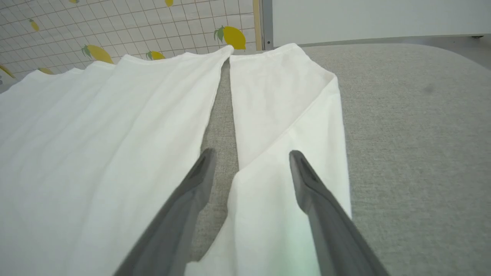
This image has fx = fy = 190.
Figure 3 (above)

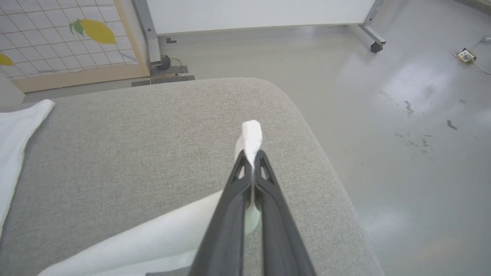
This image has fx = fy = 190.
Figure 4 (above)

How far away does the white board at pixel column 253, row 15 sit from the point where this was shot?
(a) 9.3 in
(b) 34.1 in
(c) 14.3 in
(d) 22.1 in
b
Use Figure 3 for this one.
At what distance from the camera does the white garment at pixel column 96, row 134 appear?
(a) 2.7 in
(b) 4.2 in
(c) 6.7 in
c
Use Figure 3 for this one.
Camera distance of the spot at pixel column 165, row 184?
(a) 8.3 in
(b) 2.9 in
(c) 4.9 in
c
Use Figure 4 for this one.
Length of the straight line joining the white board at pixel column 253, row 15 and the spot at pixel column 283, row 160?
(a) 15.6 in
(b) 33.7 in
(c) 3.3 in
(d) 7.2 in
b
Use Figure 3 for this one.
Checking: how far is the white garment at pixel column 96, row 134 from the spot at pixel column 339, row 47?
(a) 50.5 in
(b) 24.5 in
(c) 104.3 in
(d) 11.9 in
d
